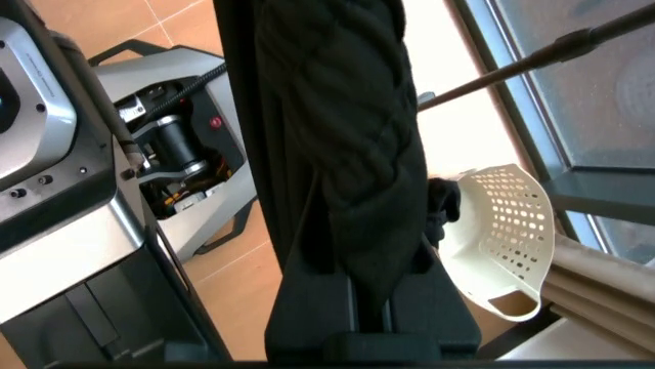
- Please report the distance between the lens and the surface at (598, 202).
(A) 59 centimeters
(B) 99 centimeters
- B
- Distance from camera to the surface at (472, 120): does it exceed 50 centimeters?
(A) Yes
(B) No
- A
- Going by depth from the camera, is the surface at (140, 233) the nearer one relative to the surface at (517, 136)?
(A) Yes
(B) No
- A
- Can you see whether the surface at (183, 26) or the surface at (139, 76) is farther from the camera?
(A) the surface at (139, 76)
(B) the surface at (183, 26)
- B
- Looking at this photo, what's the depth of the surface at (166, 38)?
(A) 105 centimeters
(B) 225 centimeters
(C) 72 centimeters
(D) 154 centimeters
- A
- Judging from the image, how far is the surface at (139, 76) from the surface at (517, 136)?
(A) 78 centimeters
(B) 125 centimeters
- B
